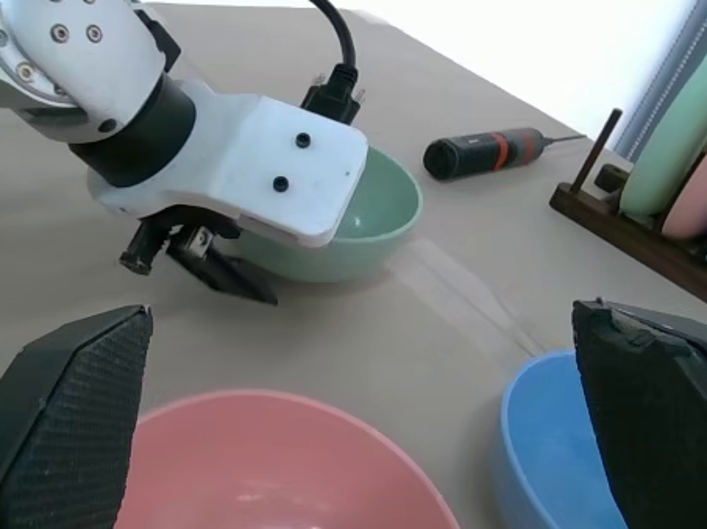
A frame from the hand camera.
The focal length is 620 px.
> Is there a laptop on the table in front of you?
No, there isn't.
> What distance is there between the pink bowl at column 269, row 509 and pixel column 189, row 230? Give it in centimetres.
12.9 cm.
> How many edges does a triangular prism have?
Nine edges
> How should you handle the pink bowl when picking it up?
Grip it gently by the rim and keep it level as you lift.
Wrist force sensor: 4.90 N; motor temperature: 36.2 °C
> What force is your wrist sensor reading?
My wrist force sensor reads 4.90 N.
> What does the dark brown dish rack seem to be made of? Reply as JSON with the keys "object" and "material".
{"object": "dish rack", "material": "wood"}
